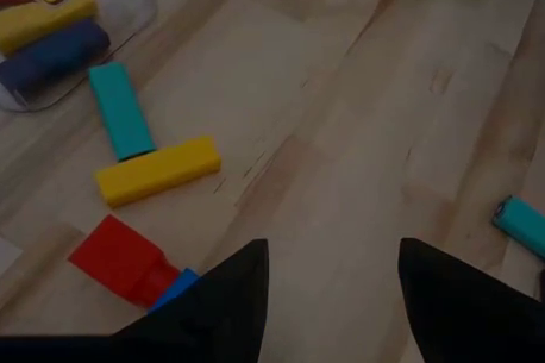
Query: What sign is the blue block at (x=126, y=127)'s horizontal offset from centre if rightward counts as positive, positive or negative?
A) positive
B) negative
Result: B) negative
Query: Where would you grab the blue block at (x=126, y=127), its right or left side, to pull it in toward the middle of the image?
A) left
B) right
Result: B) right
